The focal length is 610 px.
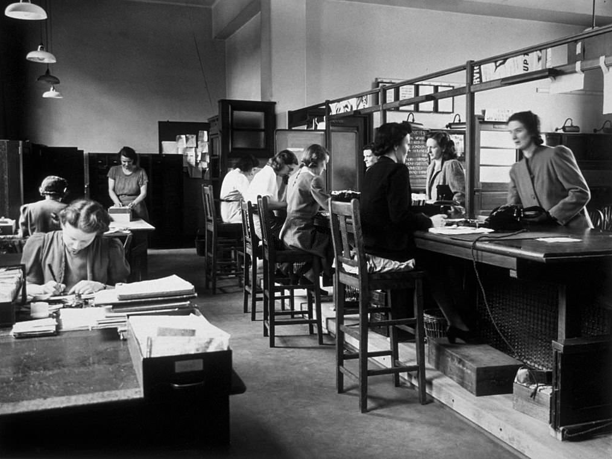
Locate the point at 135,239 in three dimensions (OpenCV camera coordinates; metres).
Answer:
(-1.59, 0.09, 5.68)

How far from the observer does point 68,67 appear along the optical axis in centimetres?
1075

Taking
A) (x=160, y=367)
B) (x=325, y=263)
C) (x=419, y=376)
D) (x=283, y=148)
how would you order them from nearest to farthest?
(x=160, y=367)
(x=419, y=376)
(x=325, y=263)
(x=283, y=148)

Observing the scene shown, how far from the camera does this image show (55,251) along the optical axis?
3.11m

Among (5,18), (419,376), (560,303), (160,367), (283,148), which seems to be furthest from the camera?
(5,18)

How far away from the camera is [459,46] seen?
957 cm

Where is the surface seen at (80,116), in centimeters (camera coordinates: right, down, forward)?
(-405, -202, 1087)

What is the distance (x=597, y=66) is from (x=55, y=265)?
3144 millimetres

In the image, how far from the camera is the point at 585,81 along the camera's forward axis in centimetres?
1023

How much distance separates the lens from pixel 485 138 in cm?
918

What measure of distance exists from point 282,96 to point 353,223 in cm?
572

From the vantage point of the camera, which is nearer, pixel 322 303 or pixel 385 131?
pixel 385 131

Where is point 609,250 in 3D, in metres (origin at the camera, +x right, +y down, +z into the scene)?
(1.33, 0.09, 2.65)

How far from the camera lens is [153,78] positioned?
11277 mm

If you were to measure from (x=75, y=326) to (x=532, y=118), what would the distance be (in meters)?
3.09

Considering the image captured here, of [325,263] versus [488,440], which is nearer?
[488,440]

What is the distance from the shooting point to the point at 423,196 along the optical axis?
7.46 meters

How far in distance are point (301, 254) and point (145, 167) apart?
6.47 metres

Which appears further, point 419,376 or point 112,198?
point 112,198

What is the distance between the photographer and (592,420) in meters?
2.72

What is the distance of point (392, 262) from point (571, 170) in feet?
4.65

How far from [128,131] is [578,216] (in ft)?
29.3

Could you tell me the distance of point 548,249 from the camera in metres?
2.63
